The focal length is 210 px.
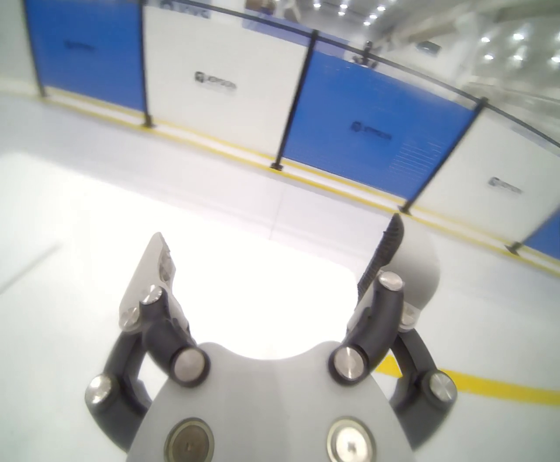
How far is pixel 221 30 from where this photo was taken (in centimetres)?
160.2

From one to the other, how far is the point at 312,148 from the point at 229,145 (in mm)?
856

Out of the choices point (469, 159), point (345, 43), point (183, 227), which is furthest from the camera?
point (469, 159)

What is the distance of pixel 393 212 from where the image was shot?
206.7 centimetres

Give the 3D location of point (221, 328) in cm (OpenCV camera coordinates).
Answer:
(-9.4, 17.6, 33.7)

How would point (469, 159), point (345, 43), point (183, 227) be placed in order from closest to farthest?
point (183, 227)
point (345, 43)
point (469, 159)

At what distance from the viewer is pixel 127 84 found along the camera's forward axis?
1.959 metres

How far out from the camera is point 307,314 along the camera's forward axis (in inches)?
15.57

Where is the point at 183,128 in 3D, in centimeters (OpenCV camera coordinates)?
(-100.0, -95.8, 216.9)

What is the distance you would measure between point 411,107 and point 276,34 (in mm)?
1242

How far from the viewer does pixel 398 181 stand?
2.114m

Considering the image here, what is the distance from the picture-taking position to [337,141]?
198.2 centimetres

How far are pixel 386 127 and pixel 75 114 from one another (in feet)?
9.961

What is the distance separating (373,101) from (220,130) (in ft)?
4.743

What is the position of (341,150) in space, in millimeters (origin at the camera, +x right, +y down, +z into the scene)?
(608, -678, 2025)

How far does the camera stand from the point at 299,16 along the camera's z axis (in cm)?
153.3

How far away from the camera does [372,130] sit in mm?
1875

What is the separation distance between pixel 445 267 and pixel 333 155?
1.347 m

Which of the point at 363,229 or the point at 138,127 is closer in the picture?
the point at 363,229

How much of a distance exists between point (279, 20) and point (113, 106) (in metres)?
1.876

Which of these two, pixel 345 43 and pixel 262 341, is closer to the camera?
pixel 262 341

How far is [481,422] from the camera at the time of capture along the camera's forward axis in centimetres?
81.6

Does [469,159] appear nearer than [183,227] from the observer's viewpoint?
No
